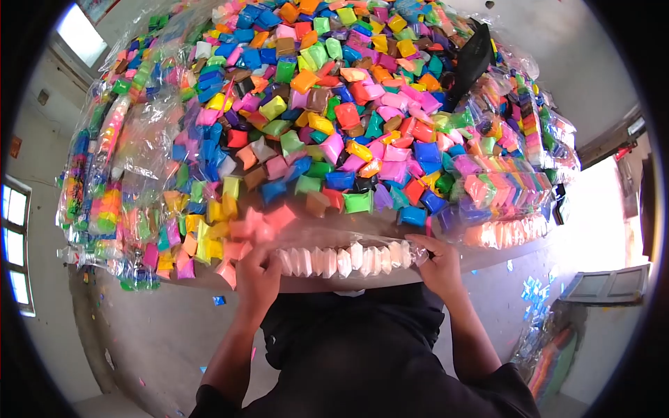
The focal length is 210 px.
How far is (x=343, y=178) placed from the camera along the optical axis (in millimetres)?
433

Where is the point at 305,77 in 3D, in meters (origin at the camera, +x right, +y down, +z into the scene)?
(-0.054, -0.280, 0.396)

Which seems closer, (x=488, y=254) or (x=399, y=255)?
(x=399, y=255)

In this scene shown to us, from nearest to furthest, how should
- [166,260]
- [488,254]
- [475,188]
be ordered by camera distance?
[475,188]
[166,260]
[488,254]

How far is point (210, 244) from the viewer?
1.344ft

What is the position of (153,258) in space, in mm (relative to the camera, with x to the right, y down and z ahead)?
(-456, 132, 401)

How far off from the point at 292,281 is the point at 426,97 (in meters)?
0.518

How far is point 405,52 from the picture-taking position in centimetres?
41.1

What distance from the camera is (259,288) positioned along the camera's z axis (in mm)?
318

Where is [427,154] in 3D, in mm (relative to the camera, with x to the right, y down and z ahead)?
(213, -117, 427)

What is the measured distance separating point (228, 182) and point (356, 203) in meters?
0.294

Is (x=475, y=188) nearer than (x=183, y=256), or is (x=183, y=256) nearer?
(x=475, y=188)

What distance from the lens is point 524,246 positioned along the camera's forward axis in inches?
39.36

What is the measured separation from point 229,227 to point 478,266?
1.257 meters

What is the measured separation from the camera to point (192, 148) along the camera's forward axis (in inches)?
17.15

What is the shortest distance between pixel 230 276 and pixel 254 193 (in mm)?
193

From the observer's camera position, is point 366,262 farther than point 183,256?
No

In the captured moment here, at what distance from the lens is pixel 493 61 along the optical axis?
42.4 cm

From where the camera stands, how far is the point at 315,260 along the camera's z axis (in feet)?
1.285

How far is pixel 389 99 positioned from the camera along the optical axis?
42.4 centimetres

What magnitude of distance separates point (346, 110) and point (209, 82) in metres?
0.327

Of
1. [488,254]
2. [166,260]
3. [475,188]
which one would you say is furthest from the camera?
[488,254]

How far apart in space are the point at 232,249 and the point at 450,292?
0.444m
